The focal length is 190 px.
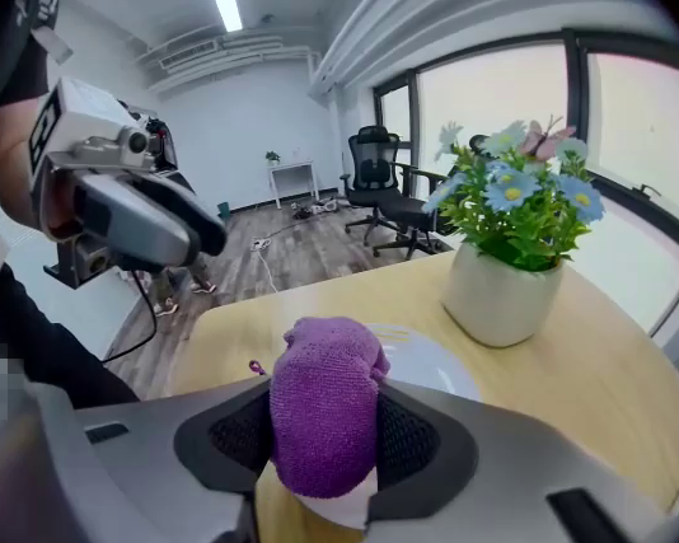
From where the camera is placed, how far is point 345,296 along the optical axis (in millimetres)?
236

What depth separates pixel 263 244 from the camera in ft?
7.16

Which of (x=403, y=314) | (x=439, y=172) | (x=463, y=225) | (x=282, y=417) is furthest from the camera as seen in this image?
(x=439, y=172)

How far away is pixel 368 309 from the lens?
8.42 inches

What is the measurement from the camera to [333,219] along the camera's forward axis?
264.4cm

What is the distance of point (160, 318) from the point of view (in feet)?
4.17

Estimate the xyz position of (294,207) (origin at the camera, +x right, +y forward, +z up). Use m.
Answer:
(-0.755, 3.159, 1.089)

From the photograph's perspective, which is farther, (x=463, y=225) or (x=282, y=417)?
(x=463, y=225)

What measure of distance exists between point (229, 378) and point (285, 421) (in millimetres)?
133

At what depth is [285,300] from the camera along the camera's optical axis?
0.789ft

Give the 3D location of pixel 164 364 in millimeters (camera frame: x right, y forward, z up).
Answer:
(-1164, 910, -606)

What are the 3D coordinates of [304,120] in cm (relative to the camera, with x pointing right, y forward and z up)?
(-58.4, 297.7, 273.5)

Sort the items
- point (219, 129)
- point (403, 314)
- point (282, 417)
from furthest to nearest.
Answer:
point (219, 129), point (403, 314), point (282, 417)

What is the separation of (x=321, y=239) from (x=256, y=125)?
2686 mm

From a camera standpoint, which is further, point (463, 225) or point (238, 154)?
point (238, 154)

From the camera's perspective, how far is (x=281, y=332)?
19.8 cm

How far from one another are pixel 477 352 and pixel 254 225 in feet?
10.12

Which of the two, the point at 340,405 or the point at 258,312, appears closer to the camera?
the point at 340,405

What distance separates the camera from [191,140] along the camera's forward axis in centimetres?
260.1

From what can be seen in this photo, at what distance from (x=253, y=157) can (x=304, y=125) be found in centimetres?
108.7

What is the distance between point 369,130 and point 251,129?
2464mm

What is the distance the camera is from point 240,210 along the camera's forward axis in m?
3.54

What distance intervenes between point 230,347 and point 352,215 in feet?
8.81
